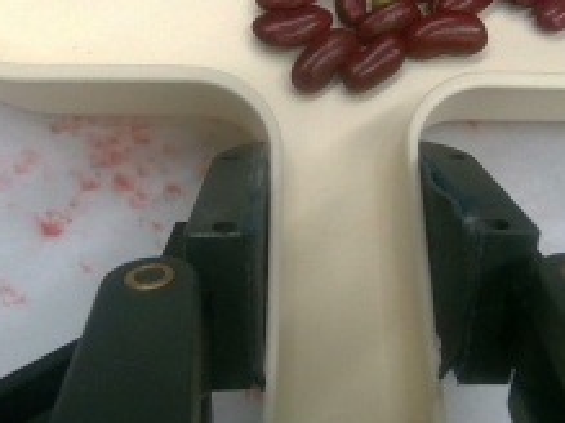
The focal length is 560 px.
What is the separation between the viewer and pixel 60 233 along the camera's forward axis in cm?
11.7

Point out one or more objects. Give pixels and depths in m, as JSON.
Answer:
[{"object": "red beans", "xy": [408, 6], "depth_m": 0.111}]

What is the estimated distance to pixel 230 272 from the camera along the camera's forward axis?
0.228 ft

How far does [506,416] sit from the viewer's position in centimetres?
10.2

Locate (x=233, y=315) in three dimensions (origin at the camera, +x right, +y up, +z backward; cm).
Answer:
(-0.6, -1.3, -7.1)

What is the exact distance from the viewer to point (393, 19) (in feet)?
0.36

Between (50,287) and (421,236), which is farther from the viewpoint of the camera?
(50,287)

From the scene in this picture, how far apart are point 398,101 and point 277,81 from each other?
0.079 feet

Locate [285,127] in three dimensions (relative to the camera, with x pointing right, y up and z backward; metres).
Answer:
(0.001, 0.016, -0.108)

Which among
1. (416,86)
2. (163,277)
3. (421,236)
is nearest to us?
(163,277)

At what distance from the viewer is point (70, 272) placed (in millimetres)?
115

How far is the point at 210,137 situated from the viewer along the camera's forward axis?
118 millimetres

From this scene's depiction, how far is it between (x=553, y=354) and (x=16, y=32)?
4.39 inches

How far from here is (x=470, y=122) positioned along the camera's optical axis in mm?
116

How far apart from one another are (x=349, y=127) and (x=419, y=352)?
1.73 inches

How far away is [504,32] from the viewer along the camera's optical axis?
0.385 ft

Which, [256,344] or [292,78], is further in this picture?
[292,78]

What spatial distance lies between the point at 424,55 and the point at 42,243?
0.282ft
